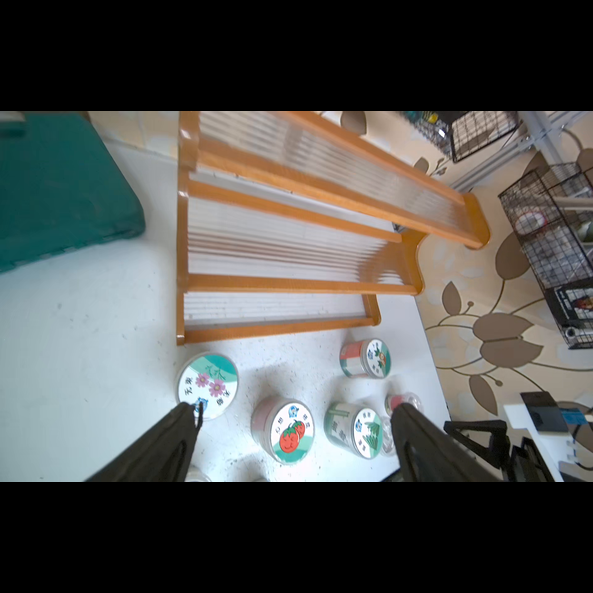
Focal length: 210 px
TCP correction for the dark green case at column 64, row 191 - 32.5 centimetres left, then 7.9 centimetres up
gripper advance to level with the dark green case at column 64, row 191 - 25.9 centimetres
